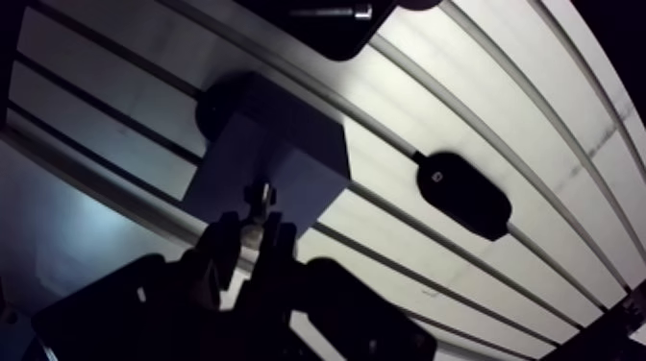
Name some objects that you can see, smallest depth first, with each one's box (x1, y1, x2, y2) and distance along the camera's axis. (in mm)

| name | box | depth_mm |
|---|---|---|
| dark blue box | [182, 74, 350, 236] | 186 |
| black oval device | [417, 153, 511, 241] | 274 |

